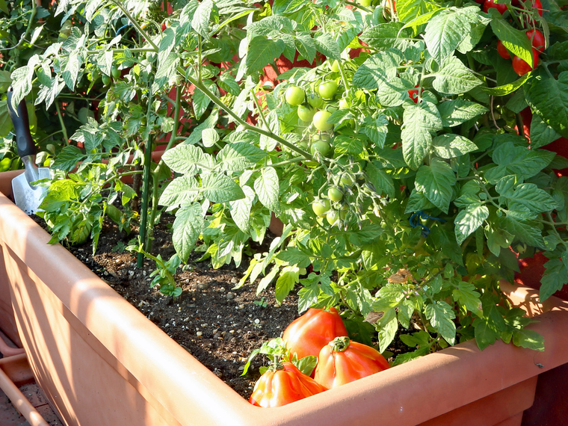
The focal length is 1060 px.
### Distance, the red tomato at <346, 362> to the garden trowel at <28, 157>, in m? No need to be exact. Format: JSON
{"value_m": 0.9}

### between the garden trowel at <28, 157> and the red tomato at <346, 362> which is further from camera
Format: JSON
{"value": "garden trowel"}

